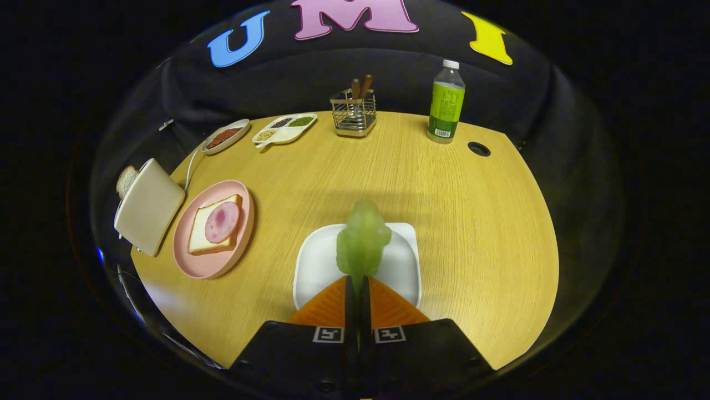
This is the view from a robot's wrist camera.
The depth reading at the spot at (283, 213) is 25.6 centimetres.
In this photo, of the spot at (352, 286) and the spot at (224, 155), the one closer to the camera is the spot at (352, 286).
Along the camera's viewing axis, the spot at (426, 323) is 6.6 centimetres out.
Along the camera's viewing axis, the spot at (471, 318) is 13.9 centimetres out.
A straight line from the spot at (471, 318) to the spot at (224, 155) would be 66.9 centimetres long.
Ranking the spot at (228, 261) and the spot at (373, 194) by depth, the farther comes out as the spot at (373, 194).
